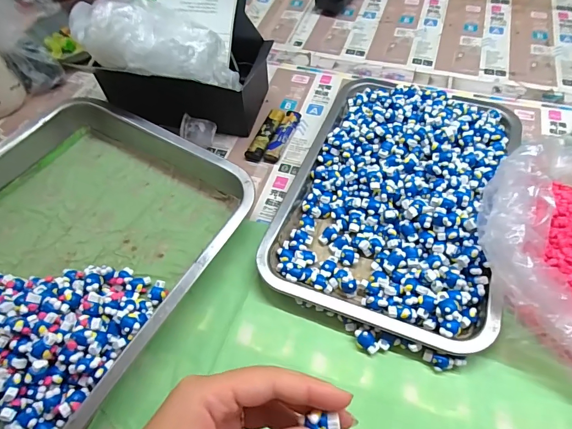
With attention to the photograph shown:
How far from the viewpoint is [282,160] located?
44.9cm

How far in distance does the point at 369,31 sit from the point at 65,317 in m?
0.55

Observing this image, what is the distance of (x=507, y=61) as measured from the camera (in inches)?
20.85

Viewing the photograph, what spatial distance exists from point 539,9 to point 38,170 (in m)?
0.74

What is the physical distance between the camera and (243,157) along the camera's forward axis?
0.45 meters

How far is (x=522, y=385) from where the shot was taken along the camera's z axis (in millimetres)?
295

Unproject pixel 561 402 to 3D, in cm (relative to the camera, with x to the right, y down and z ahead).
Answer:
(20.7, 14.2, 28.6)

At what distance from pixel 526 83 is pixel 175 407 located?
0.55 metres

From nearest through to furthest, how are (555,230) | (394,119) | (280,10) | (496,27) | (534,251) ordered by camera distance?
(534,251) → (555,230) → (394,119) → (496,27) → (280,10)

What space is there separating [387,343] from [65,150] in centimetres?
40.3

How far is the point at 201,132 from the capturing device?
44.8 centimetres

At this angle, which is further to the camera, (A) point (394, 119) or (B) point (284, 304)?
(A) point (394, 119)

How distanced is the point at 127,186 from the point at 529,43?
581mm

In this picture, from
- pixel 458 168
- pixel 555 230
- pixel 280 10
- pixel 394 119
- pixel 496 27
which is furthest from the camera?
pixel 280 10

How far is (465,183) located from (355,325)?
0.18 meters

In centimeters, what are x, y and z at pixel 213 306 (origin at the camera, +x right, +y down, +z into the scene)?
(-6.6, 8.3, 34.7)

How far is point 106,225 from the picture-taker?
0.40 m

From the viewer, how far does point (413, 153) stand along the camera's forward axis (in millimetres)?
400

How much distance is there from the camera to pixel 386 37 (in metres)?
0.58

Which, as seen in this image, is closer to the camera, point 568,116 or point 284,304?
point 284,304

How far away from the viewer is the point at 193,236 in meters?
0.39

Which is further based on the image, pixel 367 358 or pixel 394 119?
pixel 394 119

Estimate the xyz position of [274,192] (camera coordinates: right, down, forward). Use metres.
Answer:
(-0.012, -0.024, 0.422)
